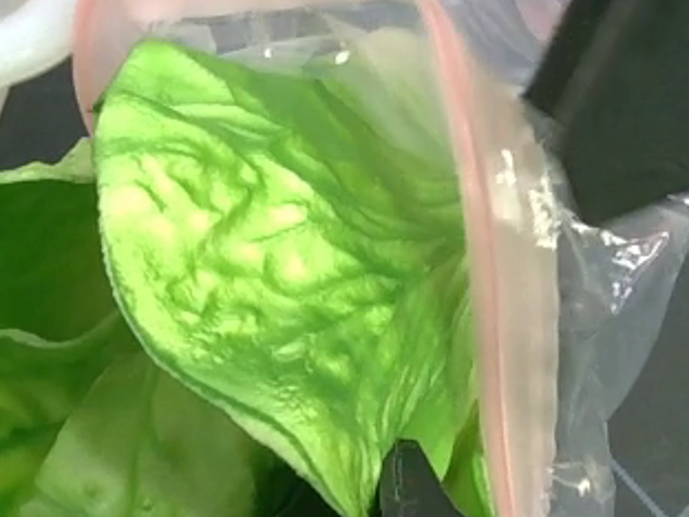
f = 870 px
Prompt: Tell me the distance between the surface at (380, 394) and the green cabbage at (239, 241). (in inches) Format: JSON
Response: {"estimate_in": 1.2}

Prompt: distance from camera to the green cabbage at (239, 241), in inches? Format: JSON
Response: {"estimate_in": 4.5}

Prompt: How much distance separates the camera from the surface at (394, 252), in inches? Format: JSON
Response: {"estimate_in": 5.2}

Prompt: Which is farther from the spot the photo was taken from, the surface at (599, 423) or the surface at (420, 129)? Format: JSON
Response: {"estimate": "surface at (599, 423)"}

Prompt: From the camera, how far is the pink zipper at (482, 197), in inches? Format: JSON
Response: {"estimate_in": 5.4}

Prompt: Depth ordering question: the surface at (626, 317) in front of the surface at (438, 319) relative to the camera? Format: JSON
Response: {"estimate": false}

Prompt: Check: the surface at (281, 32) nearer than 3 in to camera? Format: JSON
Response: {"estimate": false}

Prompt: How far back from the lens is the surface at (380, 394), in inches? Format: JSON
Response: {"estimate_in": 4.9}

